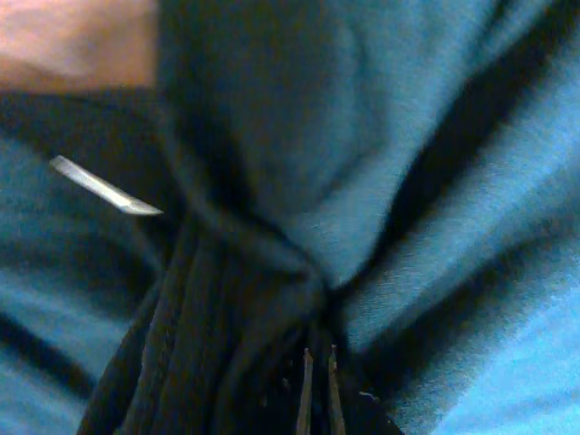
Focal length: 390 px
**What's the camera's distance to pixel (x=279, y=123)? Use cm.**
The depth is 10.7 centimeters.

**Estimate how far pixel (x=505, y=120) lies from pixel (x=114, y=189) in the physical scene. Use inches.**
Close to 4.8 inches.

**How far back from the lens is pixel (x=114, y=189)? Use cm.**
About 13.5 centimeters.

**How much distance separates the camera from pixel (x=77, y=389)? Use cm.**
That's 18.0 centimeters.

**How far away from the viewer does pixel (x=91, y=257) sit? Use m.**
Roughly 0.151 meters.

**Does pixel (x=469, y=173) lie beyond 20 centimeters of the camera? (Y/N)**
N

